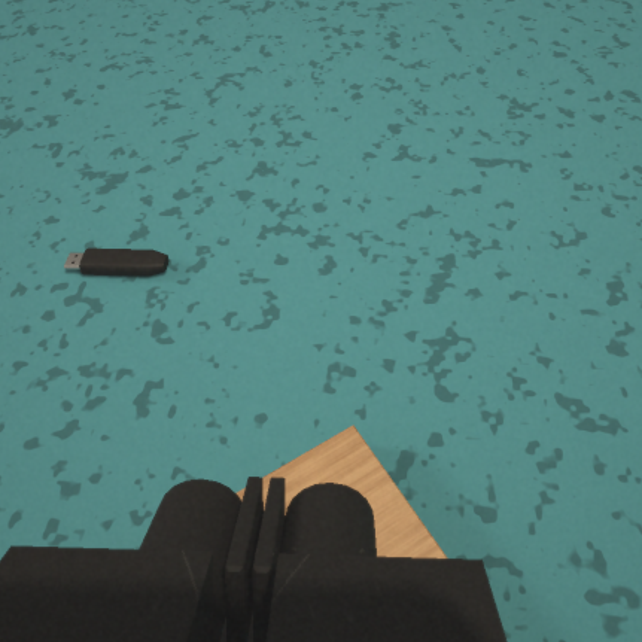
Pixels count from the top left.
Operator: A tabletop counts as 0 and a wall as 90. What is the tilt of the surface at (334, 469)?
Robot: around 0°
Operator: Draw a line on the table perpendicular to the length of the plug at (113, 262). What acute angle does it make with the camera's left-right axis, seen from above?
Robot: around 82°
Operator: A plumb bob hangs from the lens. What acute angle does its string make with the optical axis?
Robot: around 38°
